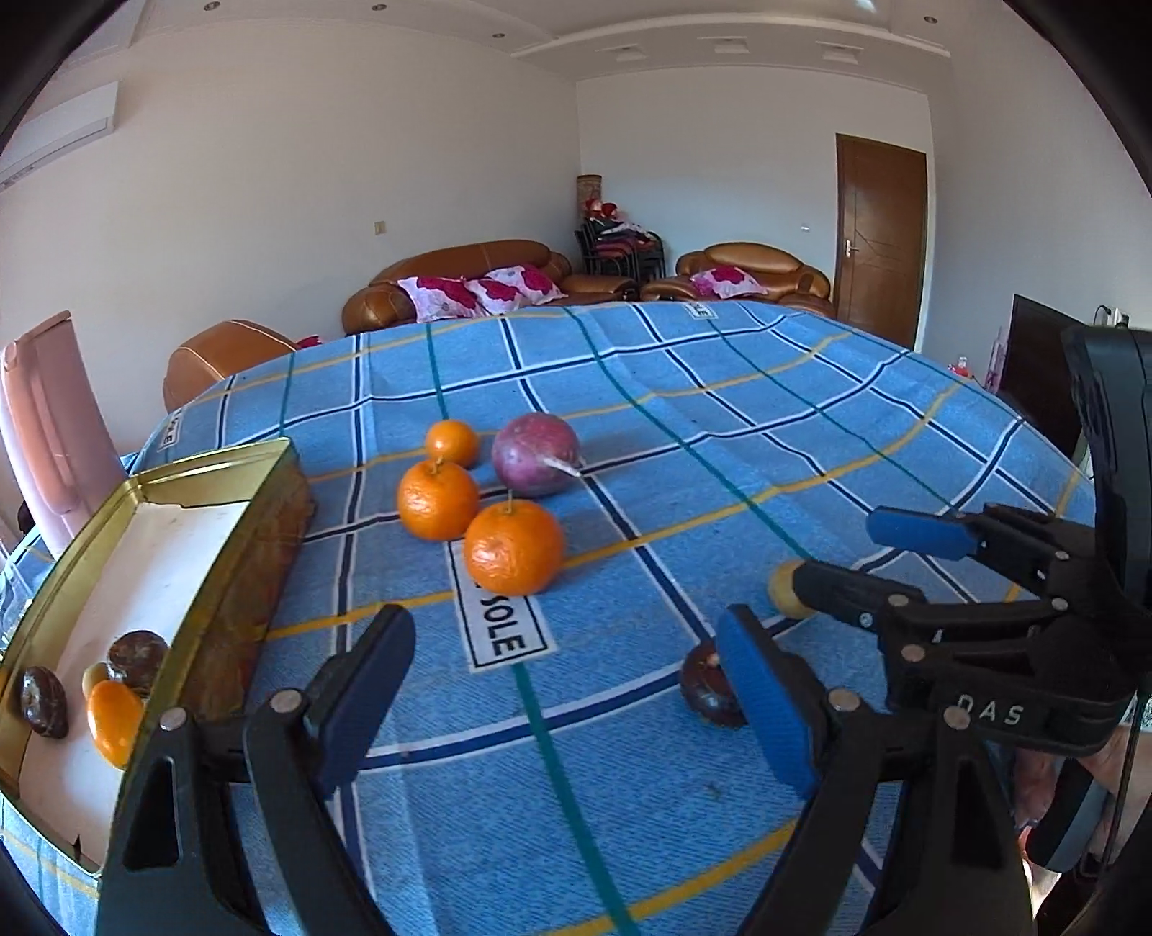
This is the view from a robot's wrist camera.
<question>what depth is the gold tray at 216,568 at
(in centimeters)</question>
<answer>14.9 cm</answer>
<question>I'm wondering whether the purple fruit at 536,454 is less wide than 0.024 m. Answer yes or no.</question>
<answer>No</answer>
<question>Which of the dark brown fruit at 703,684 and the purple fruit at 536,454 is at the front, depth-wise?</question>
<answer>The dark brown fruit</answer>
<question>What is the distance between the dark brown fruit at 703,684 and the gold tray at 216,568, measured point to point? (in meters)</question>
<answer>0.206 m</answer>
